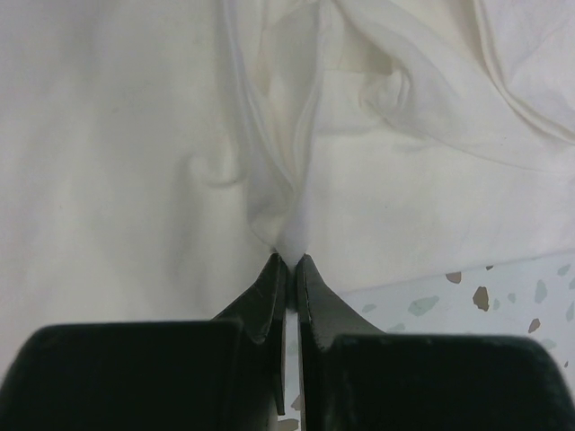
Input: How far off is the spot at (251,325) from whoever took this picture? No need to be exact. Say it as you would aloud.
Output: three inches
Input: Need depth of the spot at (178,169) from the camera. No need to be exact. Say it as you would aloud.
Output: six inches
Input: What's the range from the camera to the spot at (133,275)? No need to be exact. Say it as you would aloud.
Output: seven inches
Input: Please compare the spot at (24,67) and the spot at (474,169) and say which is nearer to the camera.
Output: the spot at (24,67)
